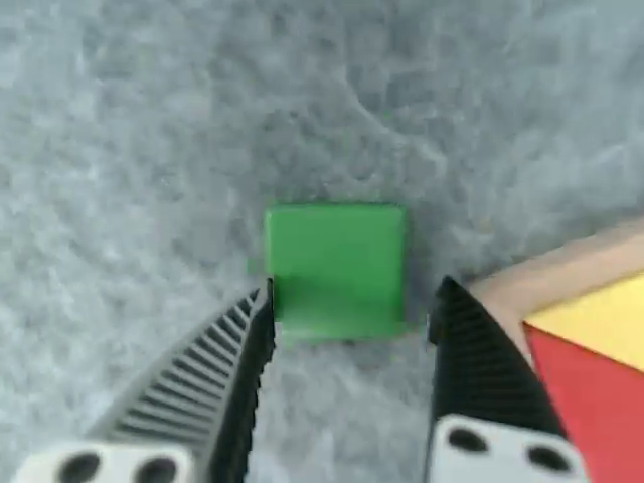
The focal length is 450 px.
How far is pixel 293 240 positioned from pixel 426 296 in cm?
4.1

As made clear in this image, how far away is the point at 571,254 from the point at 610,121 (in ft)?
0.114

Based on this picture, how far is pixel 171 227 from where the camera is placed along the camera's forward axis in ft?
0.404

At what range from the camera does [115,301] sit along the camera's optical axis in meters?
0.129

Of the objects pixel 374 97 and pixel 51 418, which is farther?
pixel 51 418

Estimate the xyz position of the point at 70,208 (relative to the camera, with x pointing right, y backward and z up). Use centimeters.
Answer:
(-6.7, -12.2, 0.9)

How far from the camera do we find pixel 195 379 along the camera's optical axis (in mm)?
90

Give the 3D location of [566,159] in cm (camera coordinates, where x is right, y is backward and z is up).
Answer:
(6.3, -11.7, 2.2)

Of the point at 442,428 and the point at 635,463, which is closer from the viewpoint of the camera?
the point at 442,428

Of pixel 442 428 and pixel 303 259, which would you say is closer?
pixel 442 428

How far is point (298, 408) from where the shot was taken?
13.6cm

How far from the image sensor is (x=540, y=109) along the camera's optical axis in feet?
0.375

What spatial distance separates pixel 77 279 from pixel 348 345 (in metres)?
0.078

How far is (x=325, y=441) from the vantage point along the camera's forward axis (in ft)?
0.455

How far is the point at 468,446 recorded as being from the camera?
0.073 m

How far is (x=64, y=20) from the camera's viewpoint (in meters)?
0.111

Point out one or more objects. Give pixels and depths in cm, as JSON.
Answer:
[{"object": "green square", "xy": [337, 266], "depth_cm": 11.7}]
